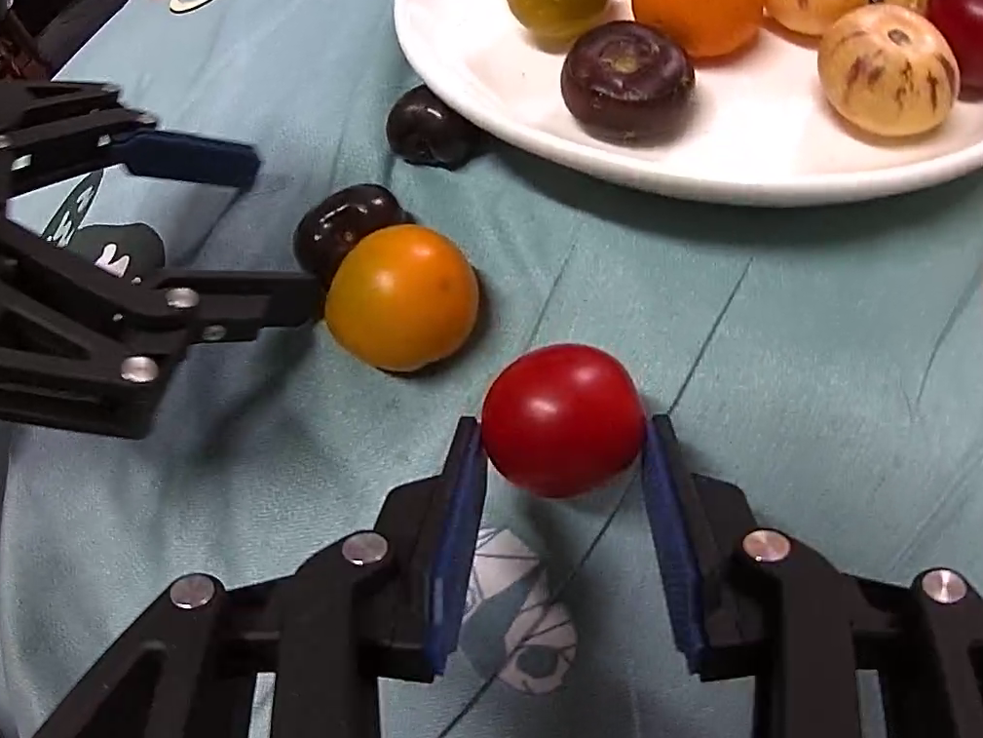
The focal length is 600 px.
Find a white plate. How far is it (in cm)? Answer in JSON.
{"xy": [771, 154], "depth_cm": 17.1}
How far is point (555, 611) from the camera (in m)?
0.13
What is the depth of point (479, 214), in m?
0.18
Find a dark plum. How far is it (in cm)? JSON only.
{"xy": [346, 222], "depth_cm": 16.4}
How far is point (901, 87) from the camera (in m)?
0.14
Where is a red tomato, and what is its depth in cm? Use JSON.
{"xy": [562, 418], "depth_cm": 10.7}
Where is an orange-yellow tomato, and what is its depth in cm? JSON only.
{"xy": [401, 293], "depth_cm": 14.3}
